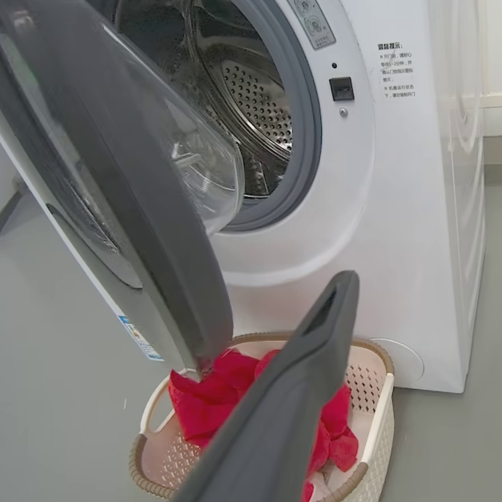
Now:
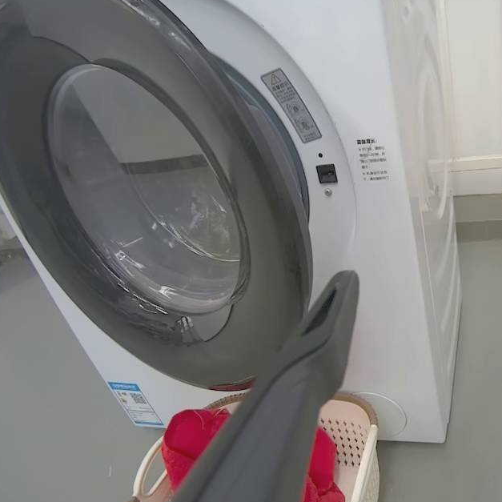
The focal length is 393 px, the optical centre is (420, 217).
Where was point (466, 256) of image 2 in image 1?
[491, 201]
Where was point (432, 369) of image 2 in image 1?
[455, 318]
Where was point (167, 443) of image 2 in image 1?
[174, 383]
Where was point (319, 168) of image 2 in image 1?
[332, 82]
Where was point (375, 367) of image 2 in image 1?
[393, 312]
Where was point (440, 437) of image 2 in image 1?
[459, 387]
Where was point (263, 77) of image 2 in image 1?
out of view
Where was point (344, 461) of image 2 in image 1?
[358, 406]
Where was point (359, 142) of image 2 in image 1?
[380, 48]
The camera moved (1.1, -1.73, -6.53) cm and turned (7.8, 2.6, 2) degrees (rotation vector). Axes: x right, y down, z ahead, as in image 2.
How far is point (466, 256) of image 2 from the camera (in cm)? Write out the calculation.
Match in image 1: (491, 201)
Lens distortion: small
Corrected for the turn = (491, 201) rotated by (-7.8, -2.6, -2) degrees = (473, 252)
Disparity in x = 473 − 466 = 7 px, too small to triangulate
Depth by eye ≈ 112.1 cm
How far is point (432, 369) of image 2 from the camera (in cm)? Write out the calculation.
Match in image 1: (455, 318)
Lens distortion: small
Corrected for the turn = (455, 318) rotated by (-7.8, -2.6, -2) degrees = (443, 376)
Disparity in x = 443 − 432 = 11 px
Pixels from centre = 443 − 420 = 23 px
Depth = (focal length × move right − pixels from centre × move ahead) / disparity = (393 × 1.1 − 23 × (-6.53)) / 11 = (432.3 − (-150.19)) / 11 = 582.49 / 11 = 53.0 cm
